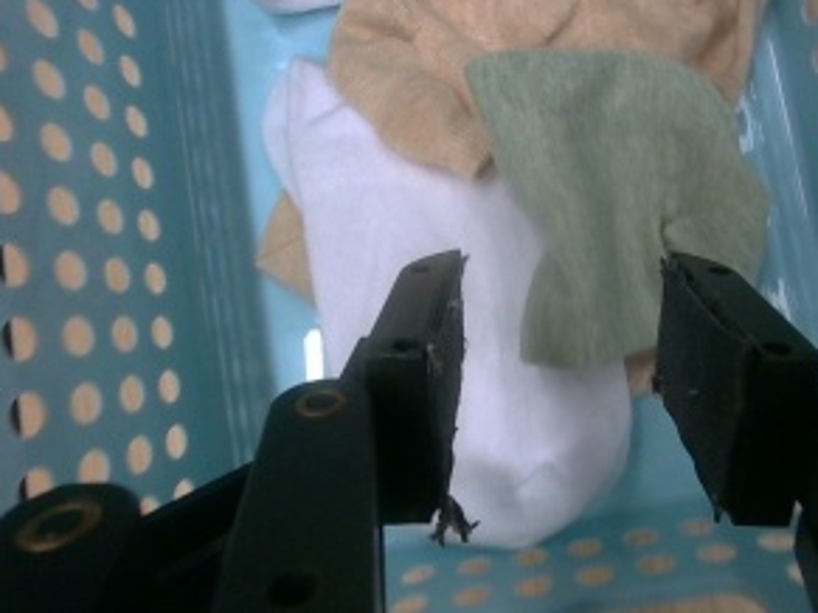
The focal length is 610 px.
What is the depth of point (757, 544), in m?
0.151
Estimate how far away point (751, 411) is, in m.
0.074
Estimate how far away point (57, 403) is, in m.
0.127
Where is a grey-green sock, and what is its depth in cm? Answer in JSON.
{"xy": [636, 186], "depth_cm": 15.8}
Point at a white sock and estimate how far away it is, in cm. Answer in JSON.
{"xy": [389, 212], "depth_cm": 16.6}
